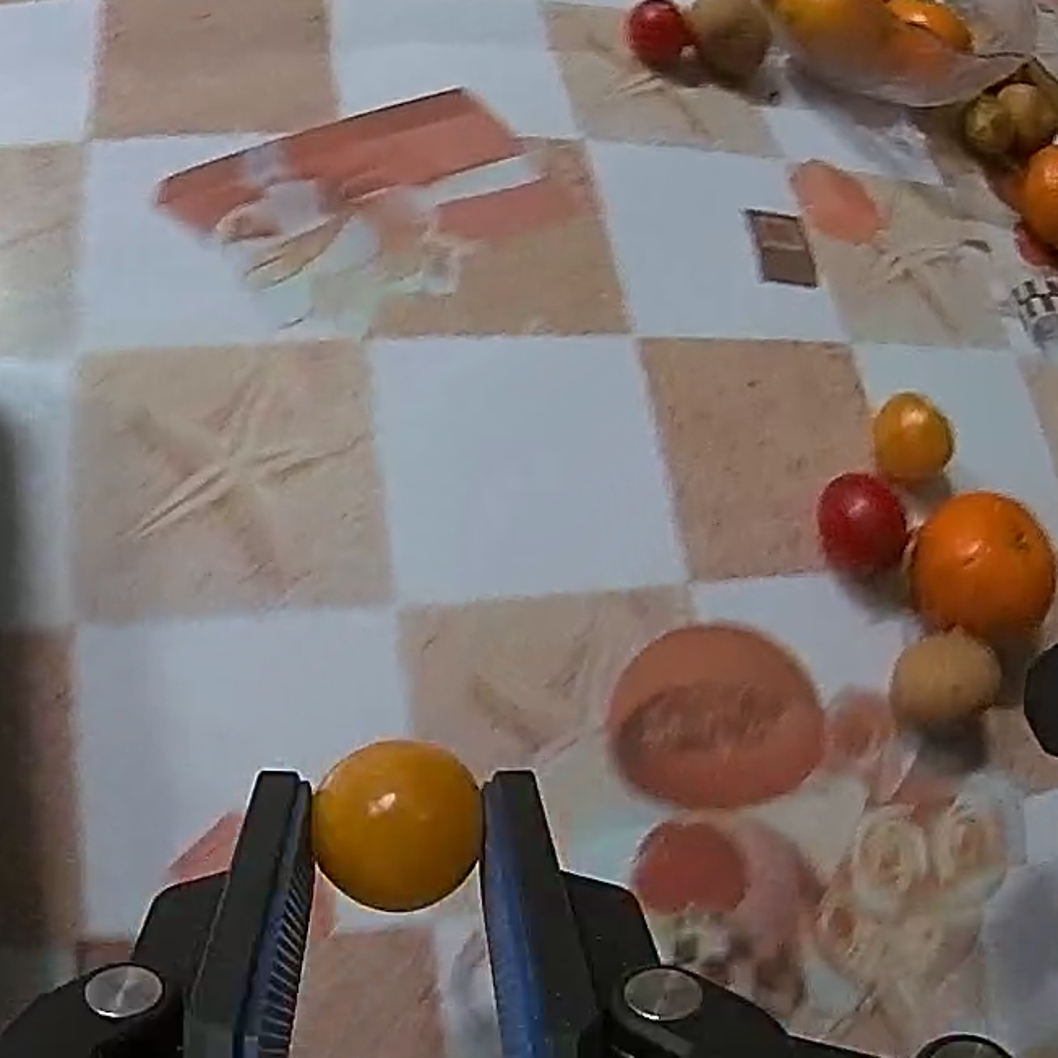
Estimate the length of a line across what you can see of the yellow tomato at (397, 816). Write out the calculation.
True size ≈ 2.1 cm
Edge pixels: (397, 740), (397, 912)
Size in the image = 912 - 740 = 172 px
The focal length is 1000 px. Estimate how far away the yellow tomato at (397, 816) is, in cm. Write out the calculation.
Distance from the camera = focal length × true size / size in the image = 1000 × 2.1 / 172 = 12.2 cm
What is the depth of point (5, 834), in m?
0.178
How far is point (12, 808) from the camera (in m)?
0.180
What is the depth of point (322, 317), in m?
0.226
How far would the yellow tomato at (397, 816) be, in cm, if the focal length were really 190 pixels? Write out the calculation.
Distance from the camera = focal length × true size / size in the image = 190 × 2.1 / 172 = 2.3 cm
